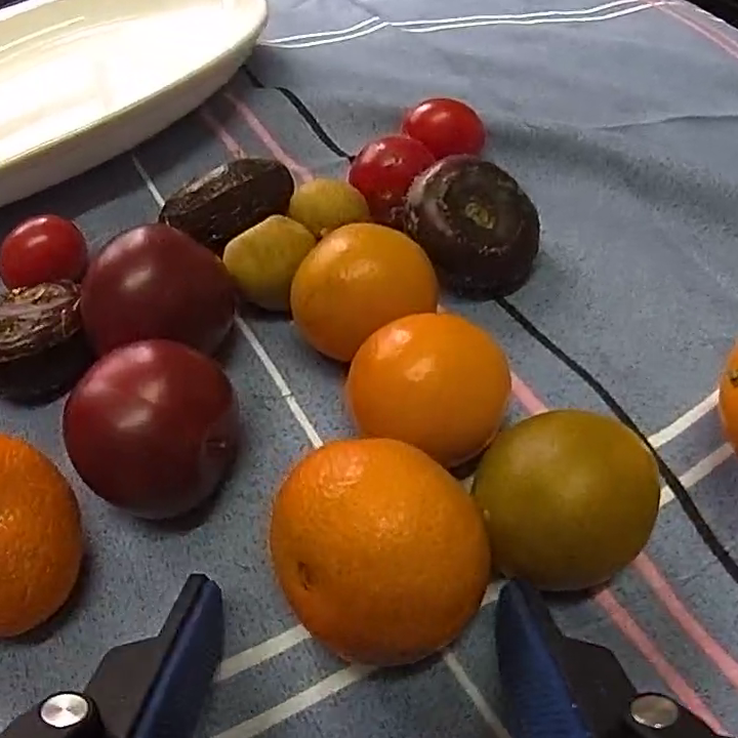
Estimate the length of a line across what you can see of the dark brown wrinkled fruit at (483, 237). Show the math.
True span ≈ 4.4 cm
Opposite edges: (431, 167), (520, 286)
Span in pixels = √((520 - 431)² + (286 - 167)²) = 149 px
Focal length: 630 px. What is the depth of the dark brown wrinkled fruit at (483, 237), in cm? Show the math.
Depth = focal length · true span / span in pixels = 630 · 4.4 / 149 = 18.6 cm
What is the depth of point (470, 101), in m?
0.256
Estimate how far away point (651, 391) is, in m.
0.159
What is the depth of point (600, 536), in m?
0.112
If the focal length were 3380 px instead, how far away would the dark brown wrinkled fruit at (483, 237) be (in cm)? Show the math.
Depth = focal length · true span / span in pixels = 3380 · 4.4 / 149 = 99.8 cm
